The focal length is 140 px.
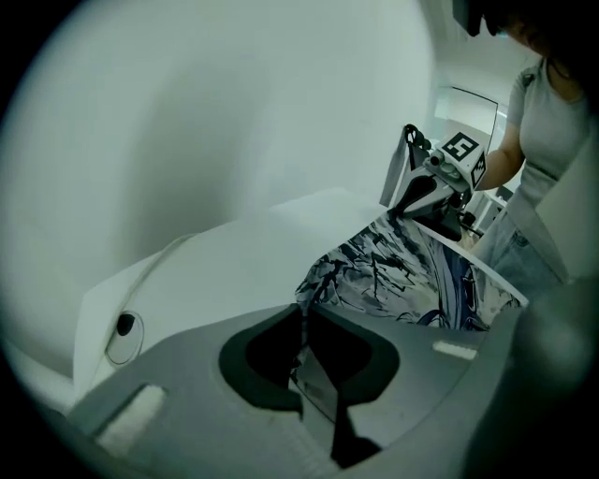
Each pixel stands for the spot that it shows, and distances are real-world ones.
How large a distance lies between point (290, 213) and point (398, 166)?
1368 millimetres

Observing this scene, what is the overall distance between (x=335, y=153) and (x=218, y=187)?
377 mm

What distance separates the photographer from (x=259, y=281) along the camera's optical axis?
14.0cm

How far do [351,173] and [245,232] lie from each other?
524 mm

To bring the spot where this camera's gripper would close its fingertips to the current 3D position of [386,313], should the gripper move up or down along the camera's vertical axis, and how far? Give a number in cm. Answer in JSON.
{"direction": "down", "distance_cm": 2.3}

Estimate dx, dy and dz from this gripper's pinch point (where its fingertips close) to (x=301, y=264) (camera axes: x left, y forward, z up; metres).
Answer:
(0.008, 0.050, 0.022)

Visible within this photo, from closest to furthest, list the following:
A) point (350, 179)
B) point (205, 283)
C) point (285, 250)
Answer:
point (205, 283) < point (285, 250) < point (350, 179)

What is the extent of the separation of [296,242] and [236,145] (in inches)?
8.24

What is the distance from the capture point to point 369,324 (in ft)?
0.21

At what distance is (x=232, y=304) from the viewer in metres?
0.12

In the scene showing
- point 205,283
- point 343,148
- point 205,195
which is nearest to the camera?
point 205,283

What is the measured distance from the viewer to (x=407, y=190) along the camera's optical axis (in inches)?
8.67

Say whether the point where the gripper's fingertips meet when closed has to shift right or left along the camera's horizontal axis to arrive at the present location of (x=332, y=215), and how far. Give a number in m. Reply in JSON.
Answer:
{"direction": "right", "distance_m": 0.049}

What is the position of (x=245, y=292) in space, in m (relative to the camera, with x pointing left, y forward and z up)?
(0.055, 0.129, -0.055)

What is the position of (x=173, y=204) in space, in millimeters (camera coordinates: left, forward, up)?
(214, 185, 54)

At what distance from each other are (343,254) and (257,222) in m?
0.14

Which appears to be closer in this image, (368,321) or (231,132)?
(368,321)

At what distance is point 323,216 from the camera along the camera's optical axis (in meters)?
0.25

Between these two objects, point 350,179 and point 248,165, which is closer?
point 248,165

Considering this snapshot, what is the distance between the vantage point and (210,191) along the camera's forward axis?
22.4 cm

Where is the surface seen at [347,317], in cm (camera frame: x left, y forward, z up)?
(-2.8, 7.7, -4.9)

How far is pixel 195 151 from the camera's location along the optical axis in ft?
0.57

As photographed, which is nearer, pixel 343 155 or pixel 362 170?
pixel 343 155

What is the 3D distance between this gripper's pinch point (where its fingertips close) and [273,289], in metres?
0.04

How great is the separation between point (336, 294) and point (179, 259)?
201 millimetres

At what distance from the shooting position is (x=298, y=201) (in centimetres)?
29.7

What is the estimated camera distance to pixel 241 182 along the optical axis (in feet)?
0.85
